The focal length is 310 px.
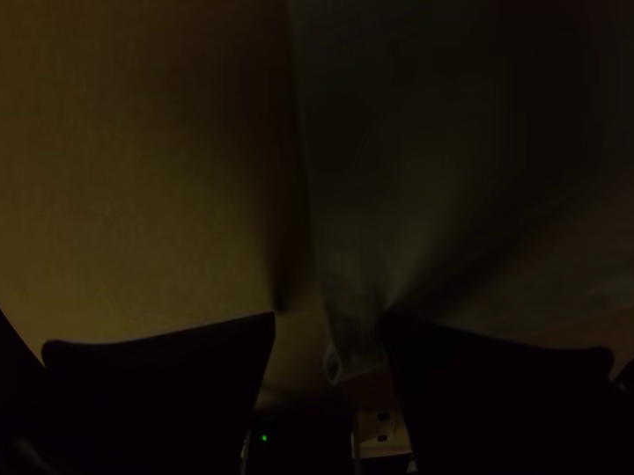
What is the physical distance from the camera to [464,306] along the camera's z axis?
4.23 inches

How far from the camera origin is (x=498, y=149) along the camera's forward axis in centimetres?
7.9

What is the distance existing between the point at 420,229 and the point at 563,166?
59mm

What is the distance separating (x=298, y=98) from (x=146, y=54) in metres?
0.05

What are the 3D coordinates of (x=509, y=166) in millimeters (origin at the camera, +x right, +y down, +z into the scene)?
(61, -23, 81)

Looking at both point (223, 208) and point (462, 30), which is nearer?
point (462, 30)

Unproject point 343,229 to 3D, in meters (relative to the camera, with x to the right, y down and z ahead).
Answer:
(0.008, -0.003, 0.093)

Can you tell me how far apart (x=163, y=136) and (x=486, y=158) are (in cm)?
9.9

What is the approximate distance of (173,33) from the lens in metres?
0.07

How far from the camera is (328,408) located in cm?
15.3

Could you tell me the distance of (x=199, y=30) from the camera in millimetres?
66

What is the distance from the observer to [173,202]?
93 millimetres

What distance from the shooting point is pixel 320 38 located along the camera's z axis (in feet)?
0.22

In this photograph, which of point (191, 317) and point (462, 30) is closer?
point (462, 30)

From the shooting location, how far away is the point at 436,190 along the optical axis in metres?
0.09

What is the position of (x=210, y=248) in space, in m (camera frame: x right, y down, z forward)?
(-0.037, 0.004, 0.101)

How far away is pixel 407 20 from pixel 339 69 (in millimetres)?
24

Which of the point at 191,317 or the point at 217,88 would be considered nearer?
the point at 217,88

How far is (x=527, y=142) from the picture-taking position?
0.250 feet

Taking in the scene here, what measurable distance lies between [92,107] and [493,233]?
0.14 metres

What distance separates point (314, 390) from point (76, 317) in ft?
0.47
